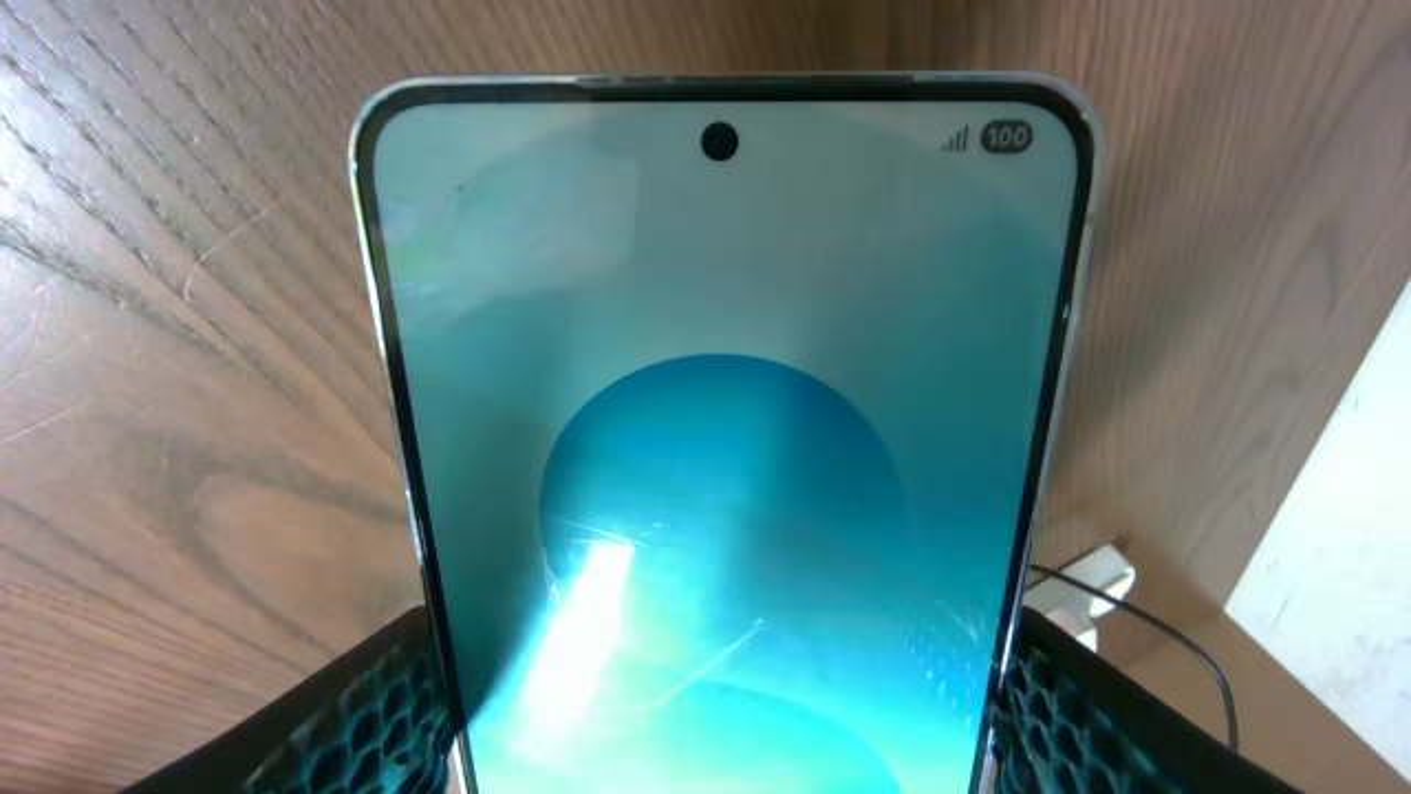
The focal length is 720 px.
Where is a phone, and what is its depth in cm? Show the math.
Position in the image: (722, 279)
Endpoints: (397, 434), (1048, 434)
Apparent size = 1048 - 397 = 651 px
Physical size: about 7.1 cm
Distance = focal length * physical size / apparent size = 720 * 7.1 / 651 = 7.9 cm
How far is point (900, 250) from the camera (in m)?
0.070
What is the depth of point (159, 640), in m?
0.250
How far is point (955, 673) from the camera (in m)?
0.088
